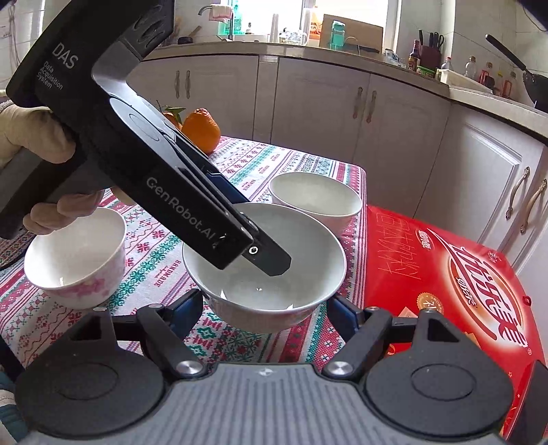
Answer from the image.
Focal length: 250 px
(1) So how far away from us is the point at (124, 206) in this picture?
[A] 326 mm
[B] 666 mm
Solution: [A]
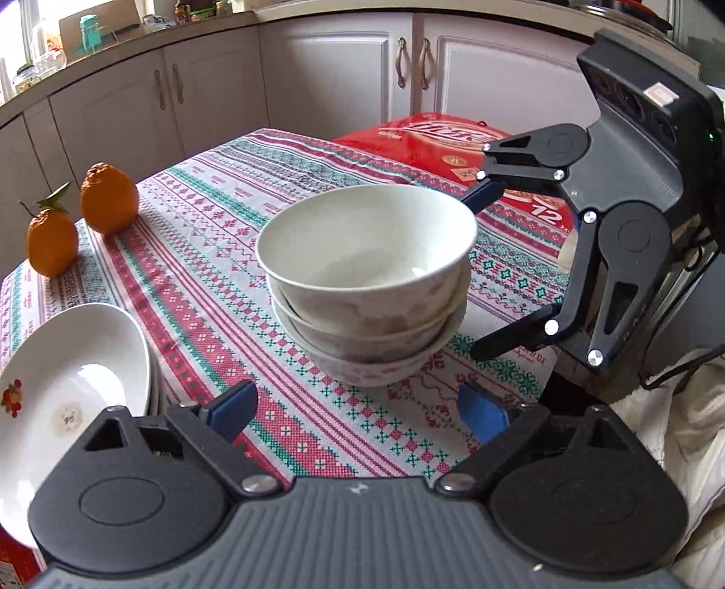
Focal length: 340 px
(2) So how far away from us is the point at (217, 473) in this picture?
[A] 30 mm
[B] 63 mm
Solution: [B]
